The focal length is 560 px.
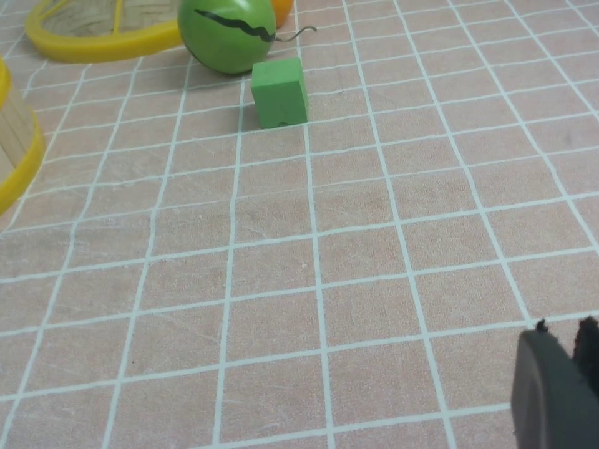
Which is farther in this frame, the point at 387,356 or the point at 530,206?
the point at 530,206

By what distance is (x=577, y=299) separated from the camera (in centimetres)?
26.5

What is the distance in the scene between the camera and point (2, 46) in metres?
0.61

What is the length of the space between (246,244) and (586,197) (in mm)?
197

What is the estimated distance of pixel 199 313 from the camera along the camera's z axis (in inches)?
11.75

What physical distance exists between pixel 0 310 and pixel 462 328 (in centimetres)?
24.9

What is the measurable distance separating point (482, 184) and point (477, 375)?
0.13 m

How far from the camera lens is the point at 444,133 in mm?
383

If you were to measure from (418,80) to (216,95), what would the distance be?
164 millimetres

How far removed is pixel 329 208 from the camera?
1.129ft

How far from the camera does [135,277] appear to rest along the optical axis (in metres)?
0.33

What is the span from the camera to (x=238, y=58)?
0.47 metres

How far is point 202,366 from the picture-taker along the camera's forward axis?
0.27 m

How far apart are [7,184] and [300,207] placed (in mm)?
201

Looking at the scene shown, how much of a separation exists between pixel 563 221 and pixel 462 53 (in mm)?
209

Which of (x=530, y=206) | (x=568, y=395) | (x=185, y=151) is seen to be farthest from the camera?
(x=185, y=151)

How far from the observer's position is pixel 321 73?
47.3cm

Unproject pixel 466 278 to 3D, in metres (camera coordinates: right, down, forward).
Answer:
(0.086, 0.028, 0.286)

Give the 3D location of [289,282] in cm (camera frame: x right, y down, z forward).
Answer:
(-0.5, 3.1, 30.4)

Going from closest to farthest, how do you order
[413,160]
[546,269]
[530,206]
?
[546,269]
[530,206]
[413,160]

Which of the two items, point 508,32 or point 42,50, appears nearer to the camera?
point 508,32

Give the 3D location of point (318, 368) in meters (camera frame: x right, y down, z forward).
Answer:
(0.009, 0.067, 0.261)

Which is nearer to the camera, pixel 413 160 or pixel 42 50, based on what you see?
pixel 413 160
